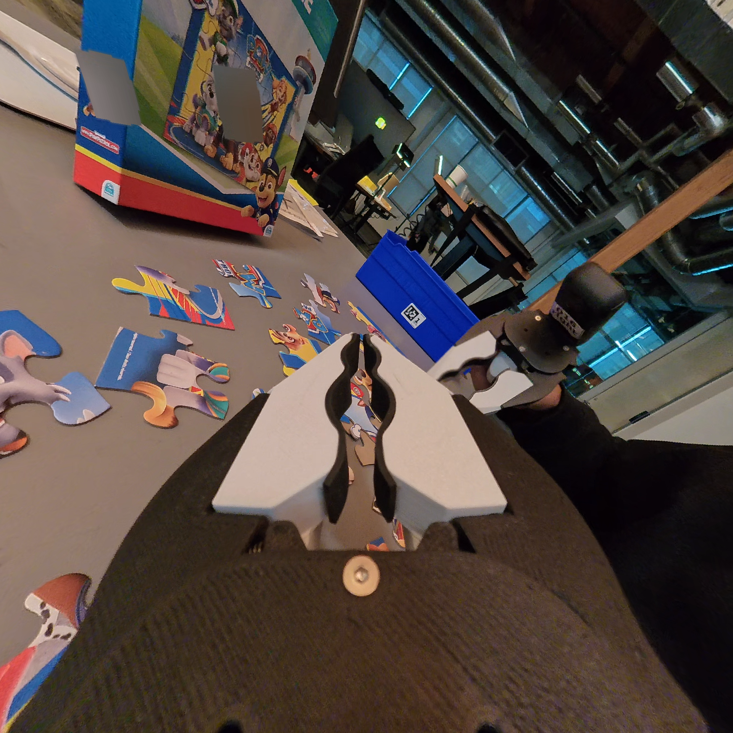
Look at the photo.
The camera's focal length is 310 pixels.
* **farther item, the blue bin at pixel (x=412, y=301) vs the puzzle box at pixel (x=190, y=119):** The blue bin
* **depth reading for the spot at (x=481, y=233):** 166 cm
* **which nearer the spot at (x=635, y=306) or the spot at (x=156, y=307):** The spot at (x=156, y=307)
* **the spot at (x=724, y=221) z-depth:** 233 cm
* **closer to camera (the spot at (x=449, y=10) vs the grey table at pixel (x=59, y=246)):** The grey table at pixel (x=59, y=246)
